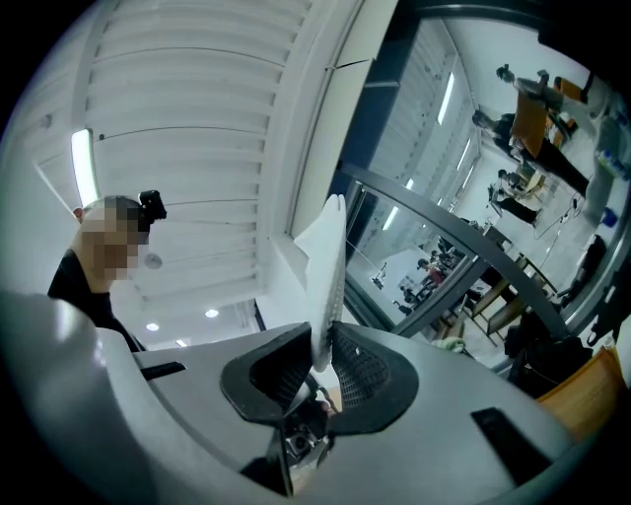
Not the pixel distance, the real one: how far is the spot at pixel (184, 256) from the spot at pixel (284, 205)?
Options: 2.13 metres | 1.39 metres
1.39 metres
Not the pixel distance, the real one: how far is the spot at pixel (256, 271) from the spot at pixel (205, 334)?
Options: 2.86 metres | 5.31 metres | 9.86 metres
5.31 metres
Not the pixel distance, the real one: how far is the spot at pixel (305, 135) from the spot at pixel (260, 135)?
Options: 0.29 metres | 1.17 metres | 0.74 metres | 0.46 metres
0.46 metres
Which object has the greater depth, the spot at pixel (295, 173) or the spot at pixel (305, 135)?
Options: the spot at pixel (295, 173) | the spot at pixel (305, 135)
the spot at pixel (295, 173)
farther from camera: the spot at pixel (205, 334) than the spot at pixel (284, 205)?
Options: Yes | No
Yes
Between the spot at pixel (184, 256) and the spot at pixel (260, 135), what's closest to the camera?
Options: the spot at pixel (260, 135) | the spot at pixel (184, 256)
the spot at pixel (260, 135)
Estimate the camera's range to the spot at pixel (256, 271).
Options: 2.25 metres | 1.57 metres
2.25 metres
